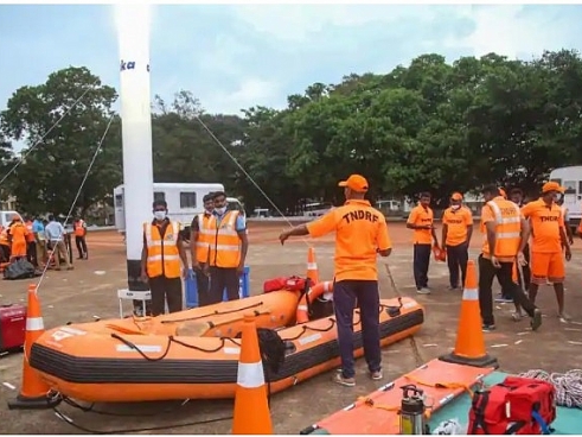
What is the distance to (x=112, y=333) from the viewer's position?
14.6 ft

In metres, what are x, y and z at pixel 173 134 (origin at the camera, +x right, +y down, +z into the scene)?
(-8.97, -6.38, 42.67)

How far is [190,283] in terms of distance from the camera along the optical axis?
8025 mm

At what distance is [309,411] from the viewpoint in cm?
441

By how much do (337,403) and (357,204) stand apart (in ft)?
5.48

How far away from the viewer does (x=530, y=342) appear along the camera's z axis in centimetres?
625

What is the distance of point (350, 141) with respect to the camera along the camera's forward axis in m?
33.0

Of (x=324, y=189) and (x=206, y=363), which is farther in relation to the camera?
(x=324, y=189)

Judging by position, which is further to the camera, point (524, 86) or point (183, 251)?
point (524, 86)

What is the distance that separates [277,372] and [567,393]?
219cm

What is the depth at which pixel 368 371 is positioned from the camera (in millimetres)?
5316

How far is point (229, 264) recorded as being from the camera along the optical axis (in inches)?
268

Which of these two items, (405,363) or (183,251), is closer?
(405,363)

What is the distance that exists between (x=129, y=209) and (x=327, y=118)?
2853 cm

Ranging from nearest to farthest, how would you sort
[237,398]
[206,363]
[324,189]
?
[237,398]
[206,363]
[324,189]

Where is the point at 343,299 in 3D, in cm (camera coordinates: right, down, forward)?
(45, 71, 494)

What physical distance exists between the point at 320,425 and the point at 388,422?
0.46 m

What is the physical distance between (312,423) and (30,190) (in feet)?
128

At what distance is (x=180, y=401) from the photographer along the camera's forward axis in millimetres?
4545

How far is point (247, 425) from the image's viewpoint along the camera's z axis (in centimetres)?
344

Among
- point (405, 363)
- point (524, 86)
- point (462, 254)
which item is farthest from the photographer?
point (524, 86)

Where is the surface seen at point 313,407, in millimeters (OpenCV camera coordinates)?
(177, 1501, 4484)

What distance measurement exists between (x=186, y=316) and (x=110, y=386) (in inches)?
57.3
